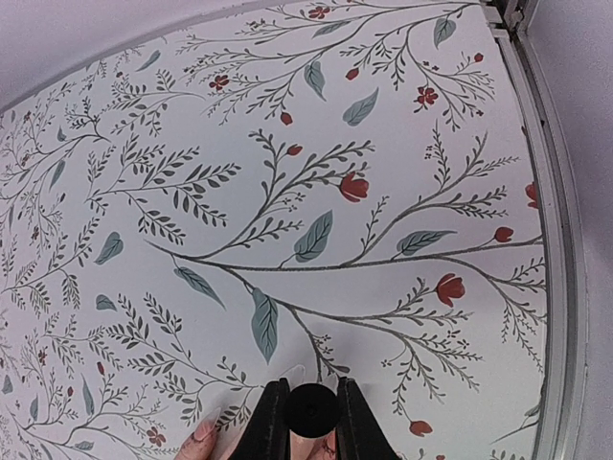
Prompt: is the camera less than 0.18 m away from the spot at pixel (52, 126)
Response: No.

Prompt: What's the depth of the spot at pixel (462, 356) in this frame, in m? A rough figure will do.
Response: Roughly 0.14 m.

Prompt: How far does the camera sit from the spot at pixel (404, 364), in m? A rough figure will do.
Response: 0.15 m, roughly.

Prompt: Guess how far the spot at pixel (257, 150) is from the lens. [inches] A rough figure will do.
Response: Estimated at 8 in.

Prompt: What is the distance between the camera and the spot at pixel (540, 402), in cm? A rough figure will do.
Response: The spot at pixel (540, 402) sits about 13 cm away.

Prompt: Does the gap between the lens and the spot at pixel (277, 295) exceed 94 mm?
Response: Yes.

